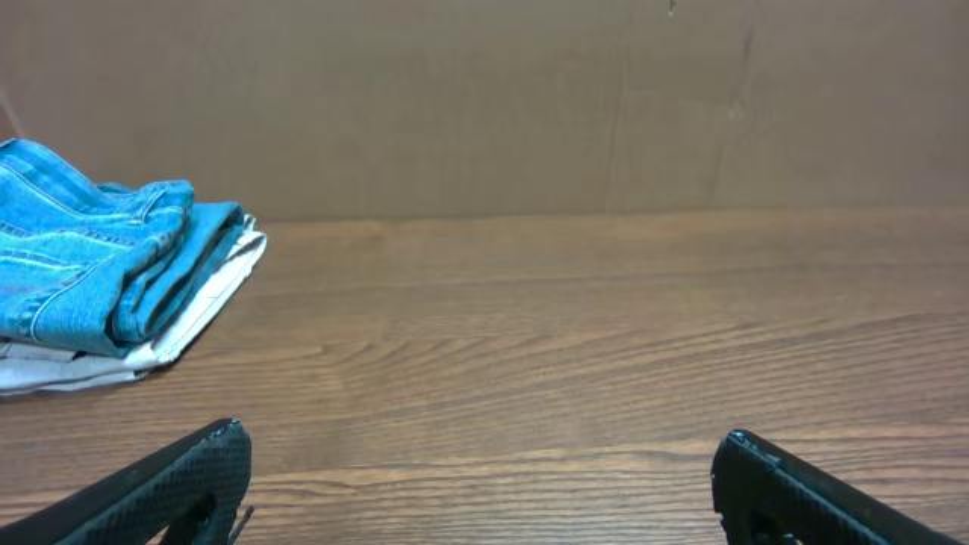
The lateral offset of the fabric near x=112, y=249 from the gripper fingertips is 29.5 cm left.
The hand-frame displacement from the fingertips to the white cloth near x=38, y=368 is 30.6 cm left, 13.2 cm down and 19.9 cm forward.
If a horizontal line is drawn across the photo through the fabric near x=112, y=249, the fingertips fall below it.
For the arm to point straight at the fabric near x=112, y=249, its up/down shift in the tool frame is 7.9 cm down.
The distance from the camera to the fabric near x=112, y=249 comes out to 38.4 cm.
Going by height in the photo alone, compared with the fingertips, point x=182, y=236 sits higher.
